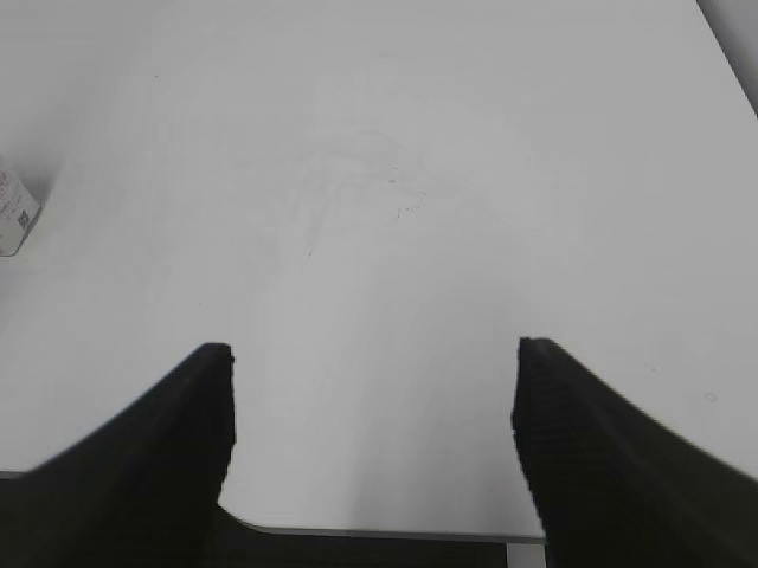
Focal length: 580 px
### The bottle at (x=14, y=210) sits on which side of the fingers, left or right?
left

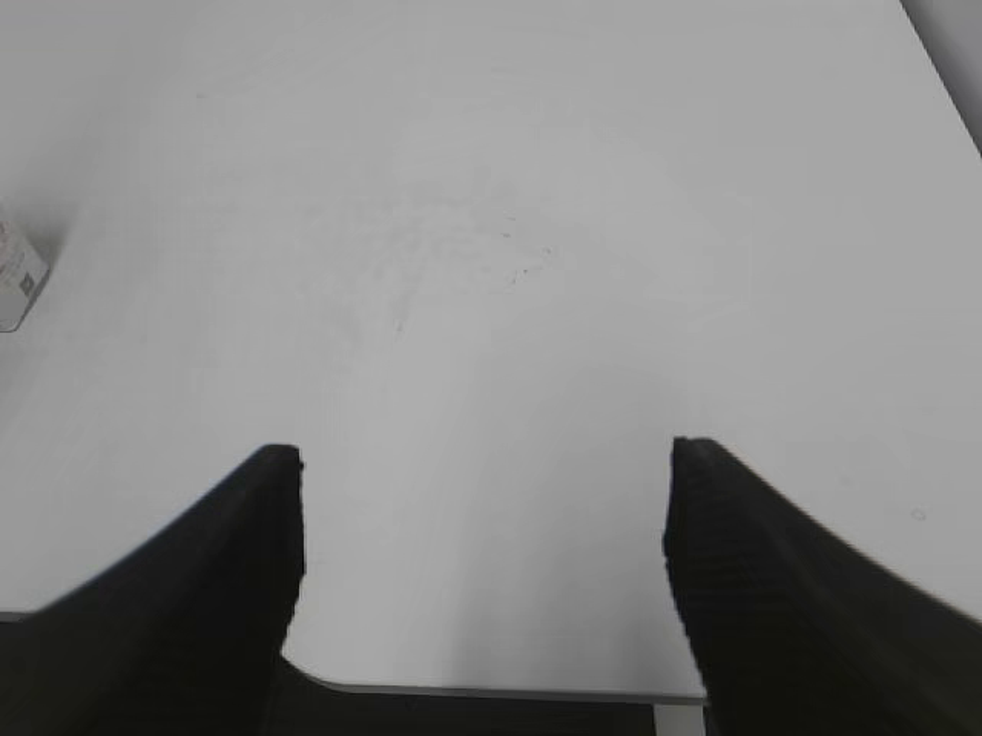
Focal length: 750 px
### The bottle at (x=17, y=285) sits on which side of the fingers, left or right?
left

